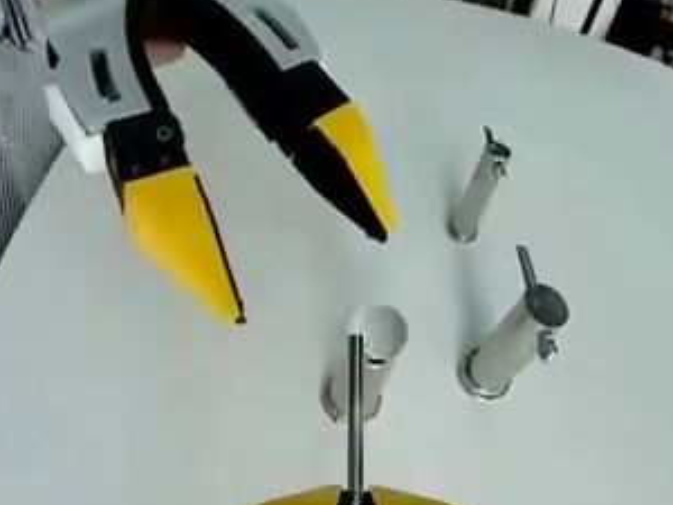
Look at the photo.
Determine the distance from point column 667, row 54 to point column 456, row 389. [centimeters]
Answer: 234.9 cm
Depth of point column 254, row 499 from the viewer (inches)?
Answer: 6.5 in
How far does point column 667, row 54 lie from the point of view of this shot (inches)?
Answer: 66.7 in
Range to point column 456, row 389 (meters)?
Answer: 0.205 m
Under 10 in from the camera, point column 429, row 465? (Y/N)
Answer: Y
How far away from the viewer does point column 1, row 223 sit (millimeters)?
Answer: 253 mm
